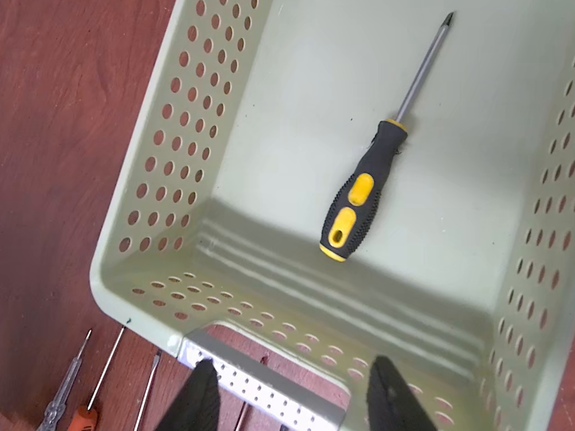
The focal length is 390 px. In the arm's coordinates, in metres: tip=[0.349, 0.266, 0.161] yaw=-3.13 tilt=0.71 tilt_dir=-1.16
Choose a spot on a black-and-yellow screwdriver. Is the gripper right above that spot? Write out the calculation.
Black-and-yellow screwdriver: pixel (354, 194)
Where the gripper would land: (380, 300)
Gap right in the picture ≈ -0.010 m
Gap up in the picture ≈ 0.057 m
Picture right, in the arm's axes = (cos(yaw), sin(yaw)) = (cos(-3.13), sin(-3.13)) = (-1.000, -0.012)
Picture up, in the arm's axes = (-sin(yaw), cos(yaw)) = (0.012, -1.000)
Move = gap right · picture right + gap up · picture up = -0.010 · (-1.000, -0.012) + 0.057 · (0.012, -1.000) = (0.011, -0.057) m
New position = tip + move = (0.349, 0.266) + (0.011, -0.057) = (0.360, 0.209) m
Distance to move = √(0.011² + (-0.057)²) = 0.058 m
Lined up (within 0.02 m)? 0.058 ≥ 0.02, so no
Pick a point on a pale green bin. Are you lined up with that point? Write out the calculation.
Pale green bin: pixel (218, 33)
Where the gripper would land: (380, 300)
Gap right in the picture ≈ -0.090 m
Gap up in the picture ≈ 0.151 m
Picture right, in the arm's axes = (cos(yaw), sin(yaw)) = (cos(-3.13), sin(-3.13)) = (-1.000, -0.012)
Picture up, in the arm's axes = (-sin(yaw), cos(yaw)) = (0.012, -1.000)
Move = gap right · picture right + gap up · picture up = -0.090 · (-1.000, -0.012) + 0.151 · (0.012, -1.000) = (0.092, -0.150) m
New position = tip + move = (0.349, 0.266) + (0.092, -0.150) = (0.441, 0.116) m
Distance to move = √(0.092² + (-0.150)²) = 0.176 m
Lined up (within 0.02 m)? 0.176 ≥ 0.02, so no
